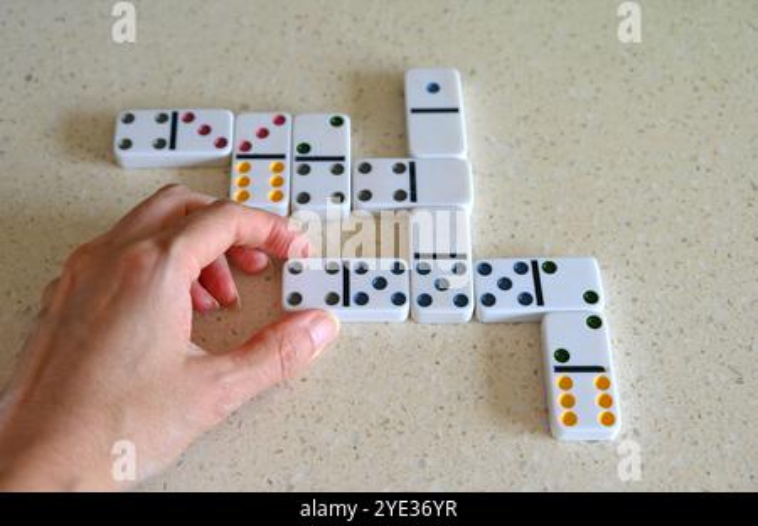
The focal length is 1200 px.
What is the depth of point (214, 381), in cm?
40.4
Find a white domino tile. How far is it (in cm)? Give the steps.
Position in the image: (536, 287)
Opposite edges: (475, 292), (600, 284)
Size in pixels = √((600 − 475)² + (292 − 284)²) = 125 px
Actual size ≈ 4.7 cm
Depth = focal length × actual size ÷ size in pixels = 1200 × 4.7 ÷ 125 = 45.1 cm
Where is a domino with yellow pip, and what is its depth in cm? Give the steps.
Position in the image: (580, 376)
Opposite edges: (570, 312), (590, 439)
Size in pixels = √((590 − 570)² + (439 − 312)²) = 129 px
Actual size ≈ 4.6 cm
Depth = focal length × actual size ÷ size in pixels = 1200 × 4.6 ÷ 129 = 42.8 cm
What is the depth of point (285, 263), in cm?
45.0
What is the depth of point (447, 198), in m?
0.47
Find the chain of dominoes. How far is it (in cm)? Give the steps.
Position in the image: (437, 231)
Opposite edges: (133, 110), (613, 373)
Size in pixels = √((613 − 133)² + (373 − 110)²) = 547 px
Actual size ≈ 21.0 cm
Depth = focal length × actual size ÷ size in pixels = 1200 × 21.0 ÷ 547 = 46.1 cm
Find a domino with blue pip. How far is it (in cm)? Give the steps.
Position in the image: (435, 113)
Opposite edges: (430, 69), (440, 155)
Size in pixels = √((440 − 430)² + (155 − 69)²) = 87 px
Actual size ≈ 3.5 cm
Depth = focal length × actual size ÷ size in pixels = 1200 × 3.5 ÷ 87 = 48.3 cm
